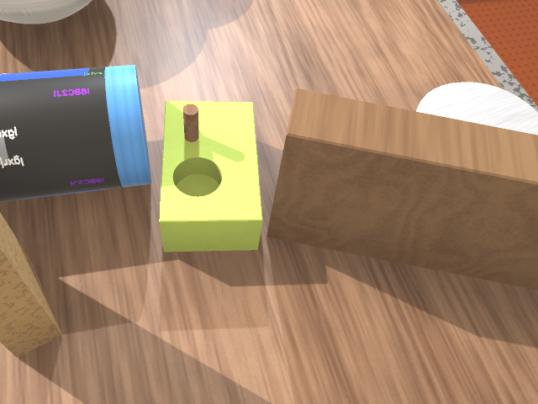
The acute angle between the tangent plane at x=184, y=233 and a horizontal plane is 90°.
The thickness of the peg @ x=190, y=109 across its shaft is 8 mm.
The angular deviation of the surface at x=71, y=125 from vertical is 52°.
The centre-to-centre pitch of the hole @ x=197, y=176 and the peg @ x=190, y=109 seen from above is 27 mm.
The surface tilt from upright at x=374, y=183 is 0°.
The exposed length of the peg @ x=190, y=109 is 21 mm.
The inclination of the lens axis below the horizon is 56°.
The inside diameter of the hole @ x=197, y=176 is 25 mm.
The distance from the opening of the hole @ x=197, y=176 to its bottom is 15 mm.
